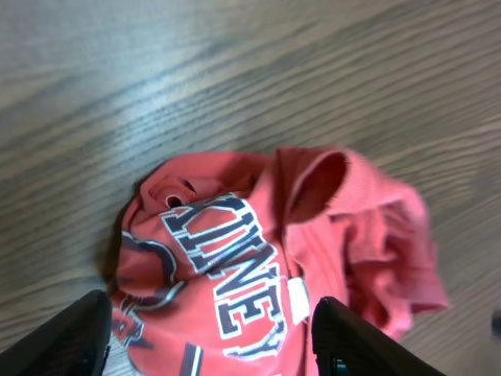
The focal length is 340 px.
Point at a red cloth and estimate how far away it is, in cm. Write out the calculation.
Location: (245, 220)
Edges: (117, 271), (435, 254)
Apparent span = √((435 - 117)² + (271 - 254)²) = 318 px
Actual span ≈ 18.9 cm
Depth = focal length × actual span / apparent span = 340 × 18.9 / 318 = 20.2 cm
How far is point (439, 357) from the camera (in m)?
0.367
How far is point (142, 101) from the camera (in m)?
0.225
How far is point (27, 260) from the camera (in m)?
0.218
